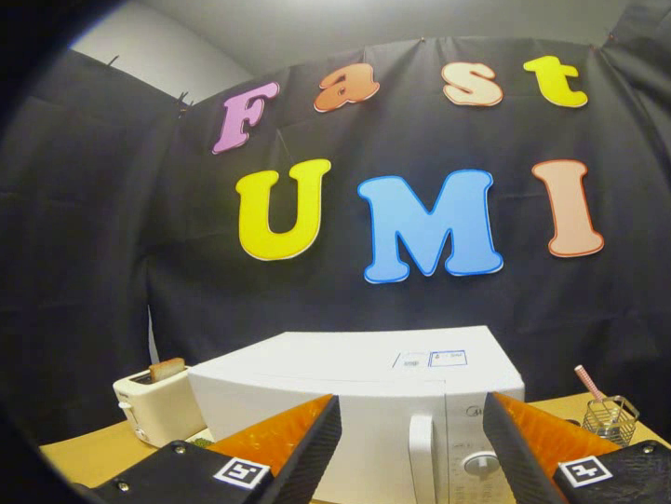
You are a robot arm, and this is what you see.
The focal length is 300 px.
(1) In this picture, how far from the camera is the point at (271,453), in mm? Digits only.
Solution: 88
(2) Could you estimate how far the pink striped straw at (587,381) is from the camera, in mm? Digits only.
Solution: 307
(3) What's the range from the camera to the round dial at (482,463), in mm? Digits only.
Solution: 206
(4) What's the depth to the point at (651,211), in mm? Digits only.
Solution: 439
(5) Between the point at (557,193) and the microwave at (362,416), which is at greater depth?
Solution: point at (557,193)
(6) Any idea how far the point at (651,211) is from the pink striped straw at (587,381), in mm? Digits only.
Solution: 551
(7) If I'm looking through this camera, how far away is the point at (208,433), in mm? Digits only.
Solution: 553
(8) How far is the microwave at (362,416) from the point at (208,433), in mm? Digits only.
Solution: 536
